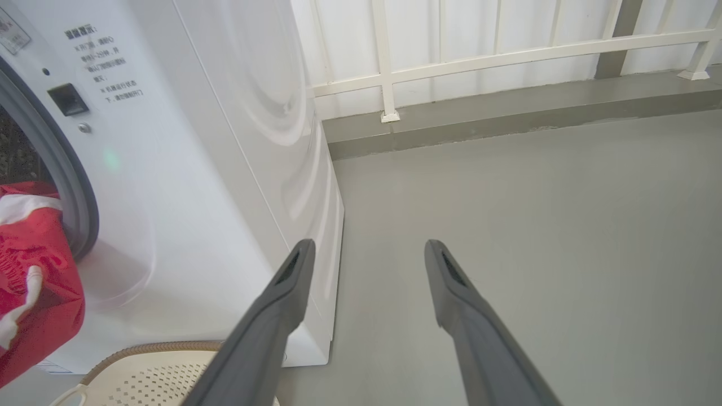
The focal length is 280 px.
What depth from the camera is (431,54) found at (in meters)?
0.962

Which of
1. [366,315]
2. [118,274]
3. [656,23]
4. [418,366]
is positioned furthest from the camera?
[656,23]

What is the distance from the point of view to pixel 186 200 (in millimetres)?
232

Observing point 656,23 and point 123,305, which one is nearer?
point 123,305

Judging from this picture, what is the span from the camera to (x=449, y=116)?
38.63 inches

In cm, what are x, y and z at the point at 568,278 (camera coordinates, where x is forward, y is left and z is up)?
(49.2, -38.0, -13.7)

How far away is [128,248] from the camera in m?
0.297

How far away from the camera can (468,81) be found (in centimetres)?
106.2

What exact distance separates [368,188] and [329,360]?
489 mm

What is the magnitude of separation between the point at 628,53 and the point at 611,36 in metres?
0.213

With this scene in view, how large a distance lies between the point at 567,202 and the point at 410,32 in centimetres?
71.8

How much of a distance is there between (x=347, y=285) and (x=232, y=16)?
479 mm

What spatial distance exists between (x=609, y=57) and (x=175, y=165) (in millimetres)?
1435

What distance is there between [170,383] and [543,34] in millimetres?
1346

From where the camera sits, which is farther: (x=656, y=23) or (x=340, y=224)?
(x=656, y=23)

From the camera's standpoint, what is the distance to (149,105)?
0.182 meters

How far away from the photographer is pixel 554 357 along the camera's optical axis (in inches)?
15.73

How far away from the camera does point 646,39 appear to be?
0.831m

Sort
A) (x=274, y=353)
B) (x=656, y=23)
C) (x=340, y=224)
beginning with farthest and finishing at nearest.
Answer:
(x=656, y=23), (x=340, y=224), (x=274, y=353)

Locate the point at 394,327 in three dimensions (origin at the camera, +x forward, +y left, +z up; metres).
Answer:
(0.484, -0.061, -0.219)

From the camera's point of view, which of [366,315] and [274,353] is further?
[366,315]

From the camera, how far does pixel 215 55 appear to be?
0.759ft

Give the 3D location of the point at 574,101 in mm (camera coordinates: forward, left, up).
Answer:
(901, -719, 341)
